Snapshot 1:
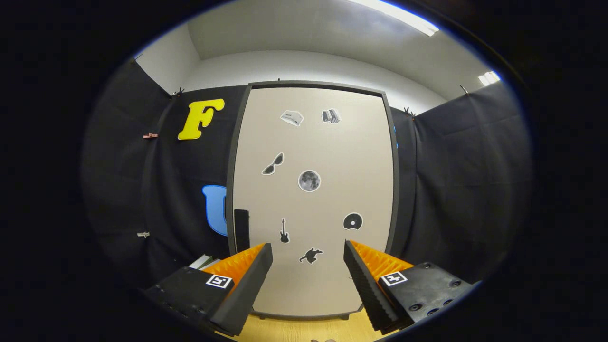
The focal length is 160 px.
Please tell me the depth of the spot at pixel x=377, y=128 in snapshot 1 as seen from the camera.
322mm
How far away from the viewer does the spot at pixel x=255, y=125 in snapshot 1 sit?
312mm
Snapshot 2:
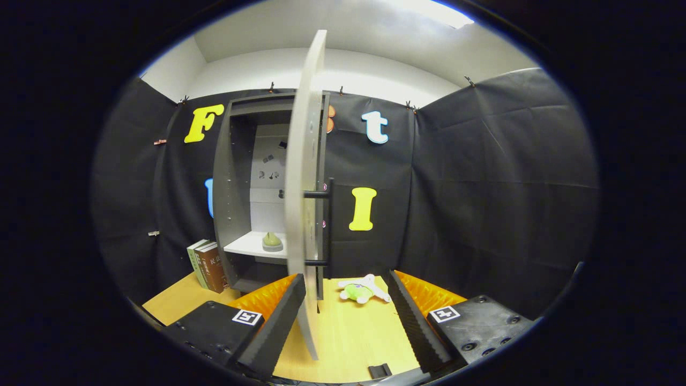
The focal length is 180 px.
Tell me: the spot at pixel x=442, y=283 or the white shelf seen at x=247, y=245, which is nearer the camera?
the white shelf seen at x=247, y=245
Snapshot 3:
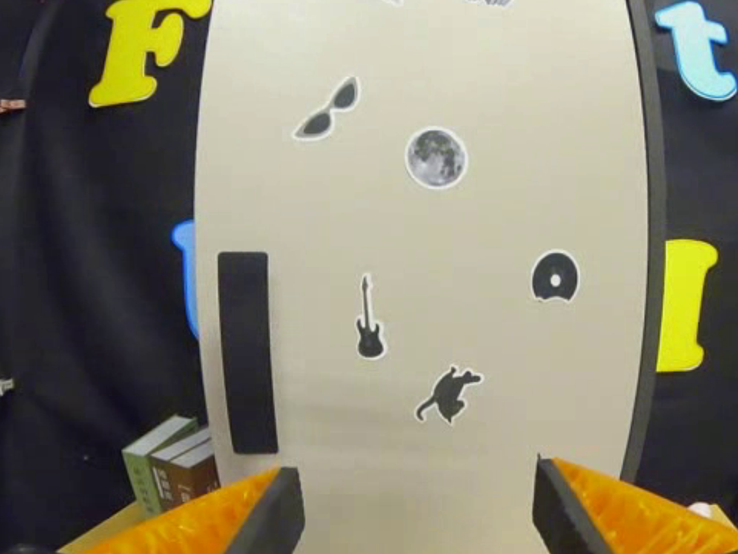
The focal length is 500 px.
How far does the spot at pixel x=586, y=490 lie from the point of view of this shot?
123mm
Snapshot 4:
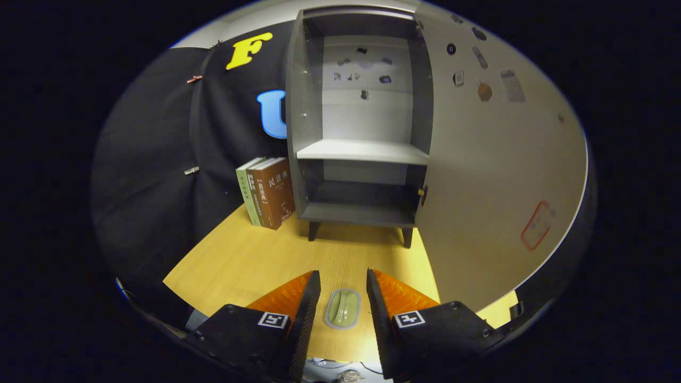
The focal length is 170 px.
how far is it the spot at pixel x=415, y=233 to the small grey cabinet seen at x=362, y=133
473mm
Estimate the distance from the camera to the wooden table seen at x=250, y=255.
465mm
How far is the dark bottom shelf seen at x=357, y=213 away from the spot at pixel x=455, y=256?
312mm
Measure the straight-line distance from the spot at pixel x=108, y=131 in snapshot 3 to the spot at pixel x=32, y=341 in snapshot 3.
505mm
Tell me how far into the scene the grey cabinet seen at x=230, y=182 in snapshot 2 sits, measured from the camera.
553mm
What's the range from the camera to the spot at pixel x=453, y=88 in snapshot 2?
1180mm
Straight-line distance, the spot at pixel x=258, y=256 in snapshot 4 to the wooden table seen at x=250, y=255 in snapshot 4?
31mm
